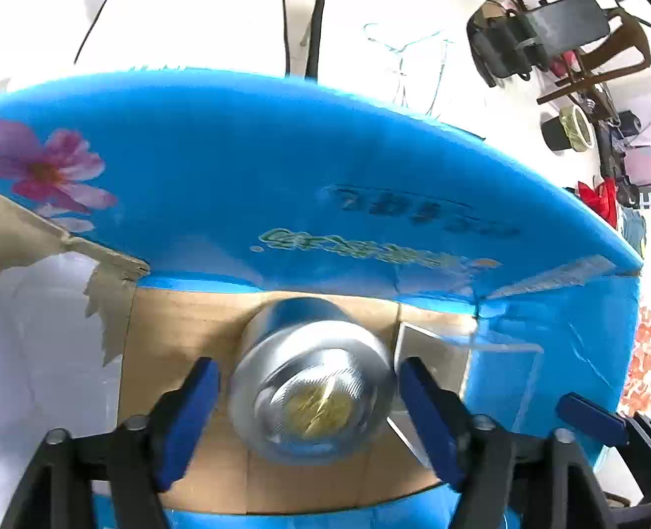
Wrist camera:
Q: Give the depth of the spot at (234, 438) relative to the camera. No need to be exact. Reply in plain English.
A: From the viewpoint of this photo, the spot at (234, 438) is 17 cm away.
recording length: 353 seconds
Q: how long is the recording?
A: the recording is 353 seconds long.
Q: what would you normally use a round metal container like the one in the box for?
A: it's normally used for storing small things or dry goods.
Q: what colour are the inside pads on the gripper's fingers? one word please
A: blue
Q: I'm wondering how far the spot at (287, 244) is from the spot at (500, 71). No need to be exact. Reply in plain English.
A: Between the spot at (500, 71) and the spot at (287, 244), the distance is 159 cm.
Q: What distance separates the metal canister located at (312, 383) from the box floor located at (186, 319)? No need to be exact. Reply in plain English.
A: The distance from the metal canister located at (312, 383) to the box floor located at (186, 319) is 8 cm.
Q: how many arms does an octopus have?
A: an octopus has eight arms.
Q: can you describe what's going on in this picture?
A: a gripper with black fingers is reaching over a shiny round metal container inside a blue box with a torn brown cardboard bottom. a clear plastic piece sits next to the container, and a pink flower is printed on the box's side. a dark chair and some other items are in the background.
